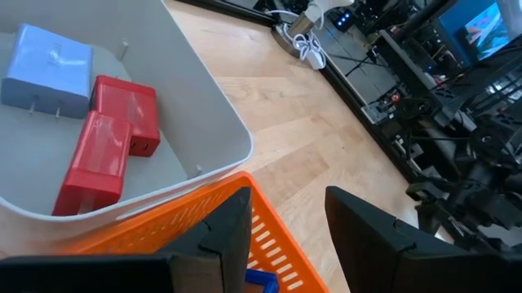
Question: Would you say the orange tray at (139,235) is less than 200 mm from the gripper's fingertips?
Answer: yes

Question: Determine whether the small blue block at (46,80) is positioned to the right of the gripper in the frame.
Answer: no

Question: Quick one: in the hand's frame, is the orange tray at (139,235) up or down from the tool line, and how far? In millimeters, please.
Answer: The up/down move of the end effector in its own frame that lines it up with the orange tray at (139,235) is 41 mm down.

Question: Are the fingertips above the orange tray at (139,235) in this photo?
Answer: Yes.

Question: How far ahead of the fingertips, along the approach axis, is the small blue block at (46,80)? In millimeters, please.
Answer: 84 mm in the pointing direction.

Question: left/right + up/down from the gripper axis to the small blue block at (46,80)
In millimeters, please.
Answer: The gripper should go 157 mm to the left and 39 mm up.

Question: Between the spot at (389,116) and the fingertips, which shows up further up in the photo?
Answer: The spot at (389,116) is further up in the photo.

